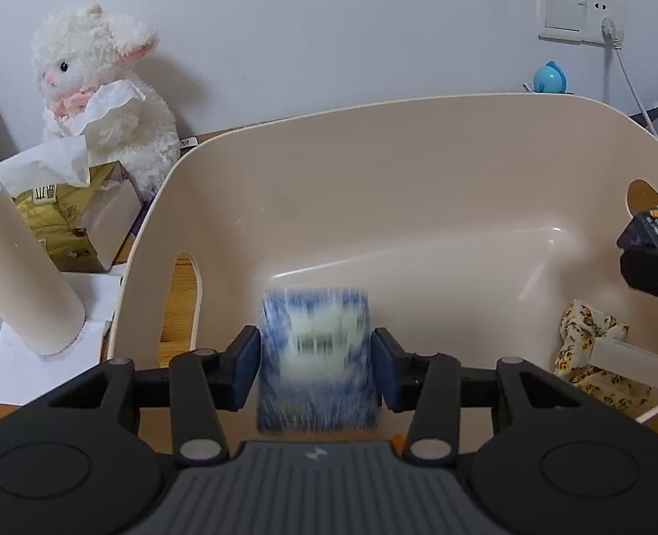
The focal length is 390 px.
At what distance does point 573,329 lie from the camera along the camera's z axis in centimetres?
20.6

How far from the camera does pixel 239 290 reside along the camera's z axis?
0.270 metres

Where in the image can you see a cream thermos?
(6, 261)

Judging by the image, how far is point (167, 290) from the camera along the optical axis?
0.175 m

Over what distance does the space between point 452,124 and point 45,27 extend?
1.336ft

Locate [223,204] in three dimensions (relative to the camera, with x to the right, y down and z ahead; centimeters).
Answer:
(-6.6, -4.0, 23.9)

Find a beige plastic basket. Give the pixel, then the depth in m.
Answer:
(421, 151), 0.244 m

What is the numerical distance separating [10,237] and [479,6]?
557 millimetres

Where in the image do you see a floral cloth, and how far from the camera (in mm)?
(574,343), 197 mm

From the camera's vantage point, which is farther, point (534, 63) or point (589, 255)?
point (534, 63)

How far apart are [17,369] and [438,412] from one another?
13.44 inches

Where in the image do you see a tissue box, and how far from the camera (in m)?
(74, 214), 0.291 m

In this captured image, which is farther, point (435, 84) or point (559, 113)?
point (435, 84)

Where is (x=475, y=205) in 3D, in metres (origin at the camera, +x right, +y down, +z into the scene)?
(0.110, -0.045, 0.277)

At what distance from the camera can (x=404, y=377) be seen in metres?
0.104

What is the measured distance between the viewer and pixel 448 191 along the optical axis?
0.267 m

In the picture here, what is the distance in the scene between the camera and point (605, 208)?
0.786ft

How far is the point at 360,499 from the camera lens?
51 mm

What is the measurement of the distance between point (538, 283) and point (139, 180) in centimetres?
38.4

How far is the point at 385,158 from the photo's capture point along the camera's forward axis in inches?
9.62

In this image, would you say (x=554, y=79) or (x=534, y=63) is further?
(x=534, y=63)

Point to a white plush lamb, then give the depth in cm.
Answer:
(105,93), 31.8 cm
